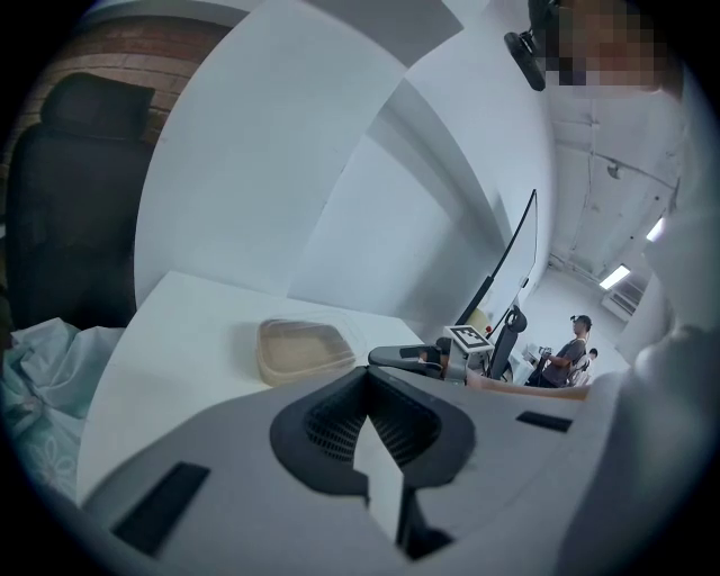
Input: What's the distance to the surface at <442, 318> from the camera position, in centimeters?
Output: 137.1 centimeters.
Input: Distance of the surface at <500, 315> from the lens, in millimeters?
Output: Looks like 1464 millimeters.
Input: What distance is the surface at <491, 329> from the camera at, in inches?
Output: I'd estimate 28.8 inches.
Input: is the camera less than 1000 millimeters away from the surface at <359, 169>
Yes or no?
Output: Yes
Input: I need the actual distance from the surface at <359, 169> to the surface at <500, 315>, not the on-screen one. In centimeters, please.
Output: It's about 186.5 centimeters.
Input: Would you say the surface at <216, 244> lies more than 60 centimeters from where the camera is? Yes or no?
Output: No
